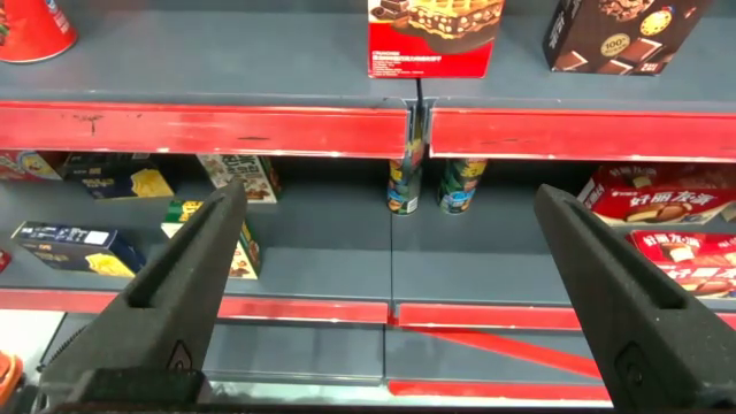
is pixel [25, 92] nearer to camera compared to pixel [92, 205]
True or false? true
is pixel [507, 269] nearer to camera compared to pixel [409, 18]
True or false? false
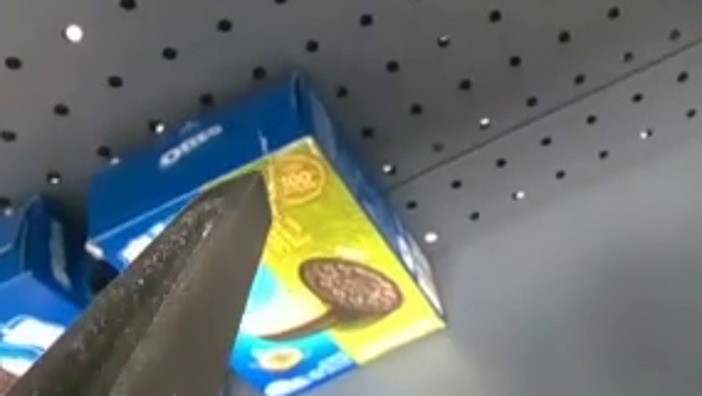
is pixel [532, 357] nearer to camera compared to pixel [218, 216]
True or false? false
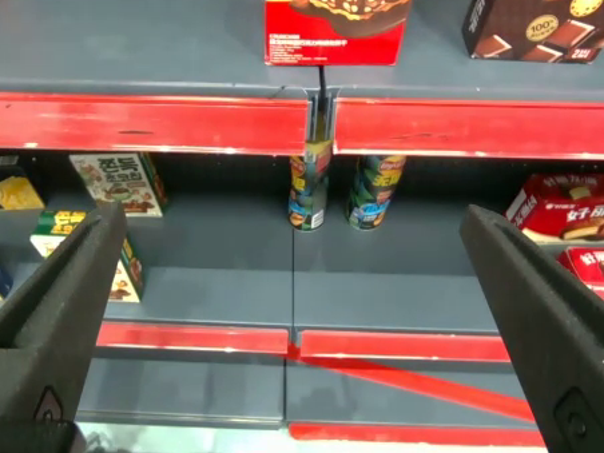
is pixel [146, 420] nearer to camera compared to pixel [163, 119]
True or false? false
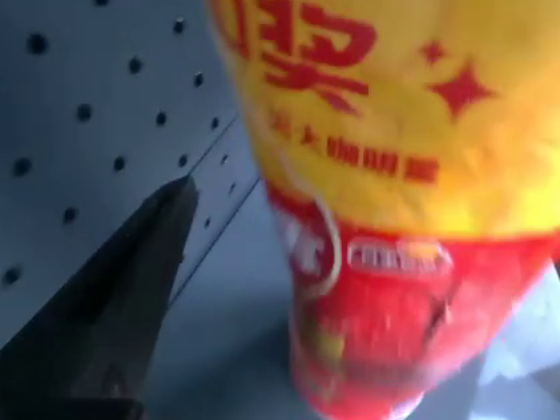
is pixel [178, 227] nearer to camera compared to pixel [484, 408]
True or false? true
